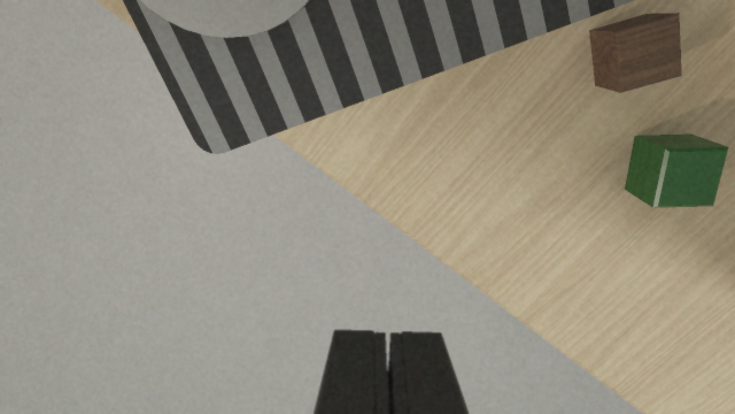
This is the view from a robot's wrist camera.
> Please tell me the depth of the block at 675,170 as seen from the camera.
19.5 centimetres
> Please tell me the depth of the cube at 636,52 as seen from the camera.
18.0 centimetres
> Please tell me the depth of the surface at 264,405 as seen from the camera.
123.3 centimetres
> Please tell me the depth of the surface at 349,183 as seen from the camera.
22.3 centimetres
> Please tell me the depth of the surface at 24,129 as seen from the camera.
96.3 centimetres
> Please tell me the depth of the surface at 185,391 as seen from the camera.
121.3 centimetres
